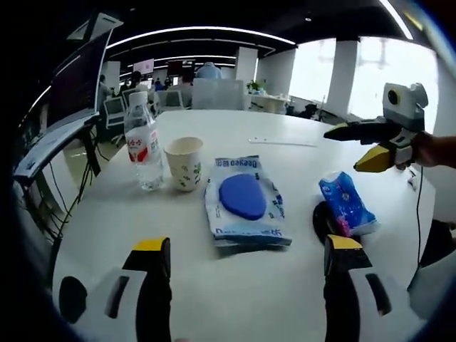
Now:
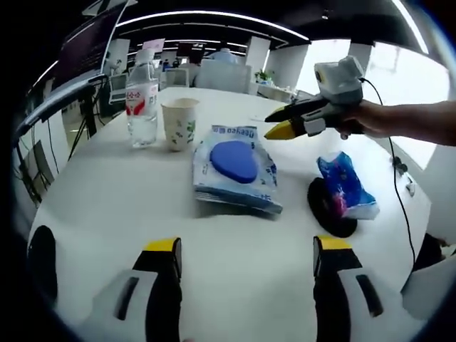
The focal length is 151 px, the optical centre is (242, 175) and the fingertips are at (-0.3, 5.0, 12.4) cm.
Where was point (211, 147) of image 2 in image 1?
[219, 185]
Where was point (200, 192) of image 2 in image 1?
[218, 240]
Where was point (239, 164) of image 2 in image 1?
[247, 200]
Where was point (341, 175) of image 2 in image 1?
[343, 196]
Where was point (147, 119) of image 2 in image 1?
[151, 164]
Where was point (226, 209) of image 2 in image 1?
[241, 249]
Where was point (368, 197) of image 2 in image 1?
[369, 216]
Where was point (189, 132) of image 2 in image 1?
[196, 174]
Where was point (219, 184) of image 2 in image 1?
[233, 226]
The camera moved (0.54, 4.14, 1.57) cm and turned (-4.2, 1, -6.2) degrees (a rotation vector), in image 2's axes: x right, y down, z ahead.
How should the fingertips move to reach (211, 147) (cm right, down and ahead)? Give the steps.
Same point in image 1: (219, 185)
Lens distortion: small
Without the rotation = (219, 185) rotated by (4.2, -1, 6.2) degrees = (216, 171)
Shift in y = 171 - 147 = 24 px
Pixels from centre = 171 - 175 = -4 px
Depth = (focal length * move down - pixels from centre * move ahead) / shift = (151 * 4.14 - (-4) * 1.57) / 24 = (625.14 - (-6.28)) / 24 = 631.42 / 24 = 26.3 cm
Right of the camera = (x - centre x) * depth / focal length = (211 - 242) * 26.3 / 151 = -5.4 cm
Down from the camera = (y - centre y) * depth / focal length = (147 - 175) * 26.3 / 151 = -4.9 cm
Offset = (right, down, depth) - fingertips = (-5.4, -4.9, 26.3) - (-0.3, 5.0, 12.4) = (-5.1, -9.9, 13.9) cm
Between the fingers? no
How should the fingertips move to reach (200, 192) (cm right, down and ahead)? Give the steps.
Same point in image 1: (218, 240)
Lens distortion: too large to triangulate
Estimated depth: about 14.8 cm
Right of the camera: about -4.3 cm
Down from the camera: about 1.7 cm
Offset = (right, down, depth) - fingertips = (-4.3, 1.7, 14.8) - (-0.3, 5.0, 12.4) = (-4.0, -3.3, 2.4) cm
Between the fingers? no
